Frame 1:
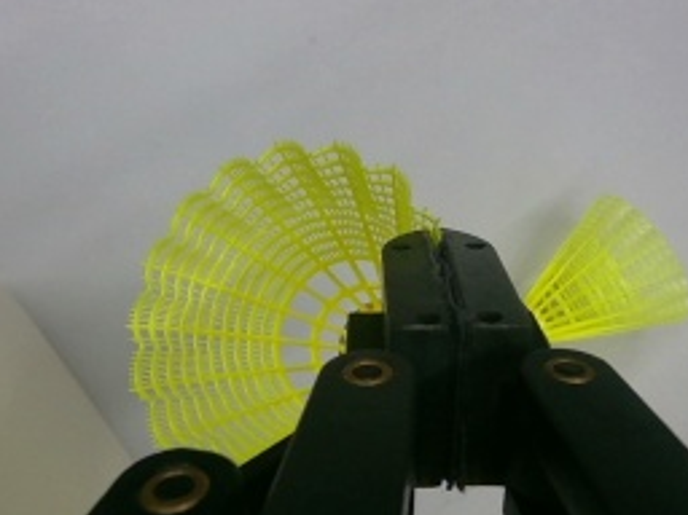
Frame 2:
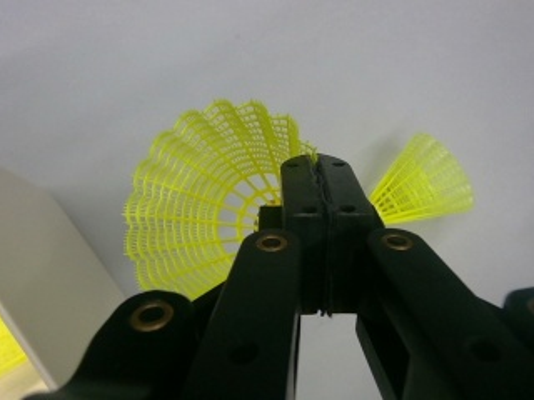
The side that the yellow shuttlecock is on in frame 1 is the right.
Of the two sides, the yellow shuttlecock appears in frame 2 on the right.
